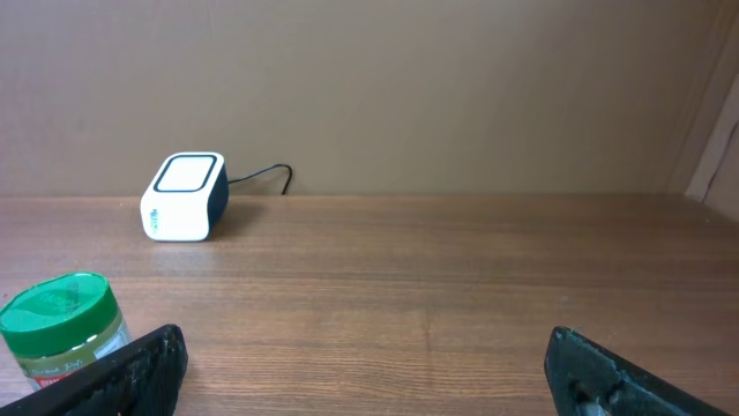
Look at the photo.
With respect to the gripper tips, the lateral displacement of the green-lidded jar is 205 mm left.
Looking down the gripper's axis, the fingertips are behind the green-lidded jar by 121 mm.
